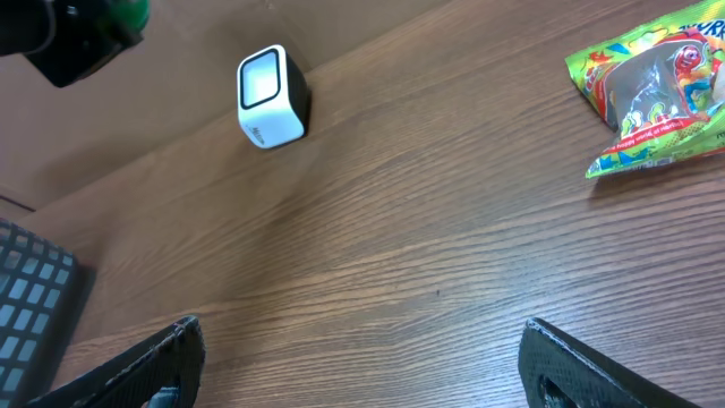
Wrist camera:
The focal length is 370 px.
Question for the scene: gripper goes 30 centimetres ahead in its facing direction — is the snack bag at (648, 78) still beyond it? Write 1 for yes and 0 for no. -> 0
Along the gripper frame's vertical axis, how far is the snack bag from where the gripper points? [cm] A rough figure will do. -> Up: 4 centimetres.
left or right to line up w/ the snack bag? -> Right.
